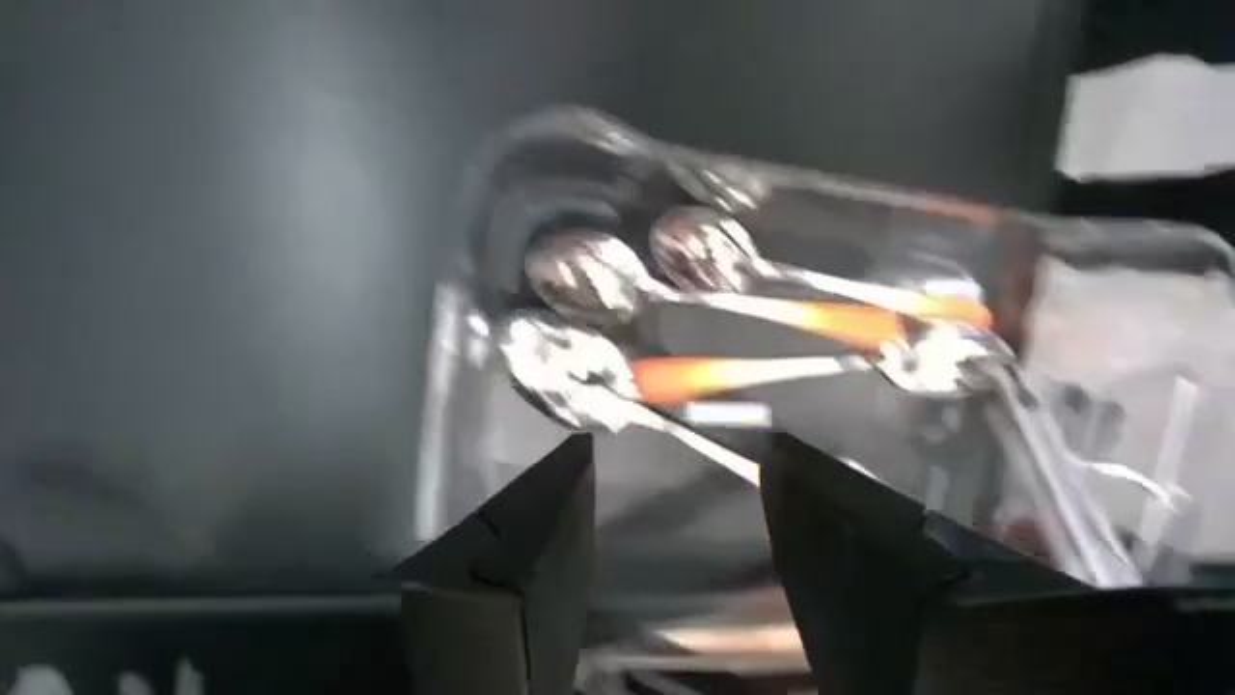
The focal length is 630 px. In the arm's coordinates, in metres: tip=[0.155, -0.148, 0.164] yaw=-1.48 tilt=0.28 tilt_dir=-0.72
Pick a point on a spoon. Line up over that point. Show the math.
Spoon: pixel (705, 253)
Going straight down, the gripper lands at: (567, 338)
Offset right in the image ≈ 0.063 m
Offset up in the image ≈ 0.037 m
Image right, in the arm's axes = (cos(yaw), sin(yaw)) = (cos(-1.48), sin(-1.48)) = (0.091, -0.996)
Image up, in the arm's axes = (-sin(yaw), cos(yaw)) = (0.996, 0.091)
Move = offset right × image right + offset up × image up = 0.063 × (0.091, -0.996) + 0.037 × (0.996, 0.091) = (0.043, -0.059) m
Goal = tip + move = (0.155, -0.148) + (0.043, -0.059) = (0.198, -0.207) m
Length of the move = √(0.043² + (-0.059)²) = 0.073 m
Already lined up (within 0.02 m)? 0.073 ≥ 0.02, so no
